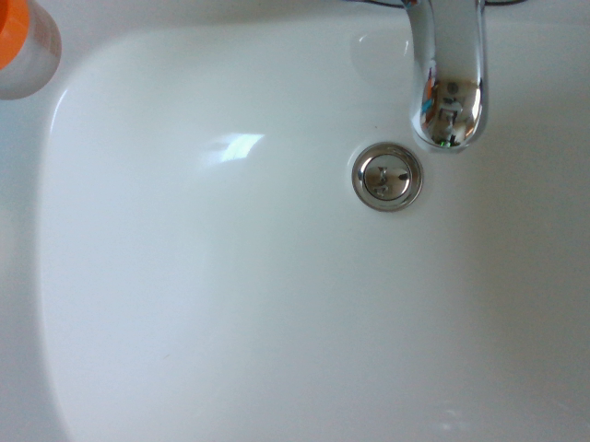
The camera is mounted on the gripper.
Operator: Point <76, 19>: less than 20 cm from camera? True or false?
Robot: false
Operator: At what distance from the camera does point <1, 250> appear? Reply in plain English.
Robot: 32.0 cm.
Operator: If I'm looking through this camera, how far away is point <69, 27>? Reply in plain English.
Robot: About 30.7 cm from the camera.
Operator: Q: distance between point <1, 250> and point <76, 19>? Reply in plain English.
Robot: approx 13.6 cm
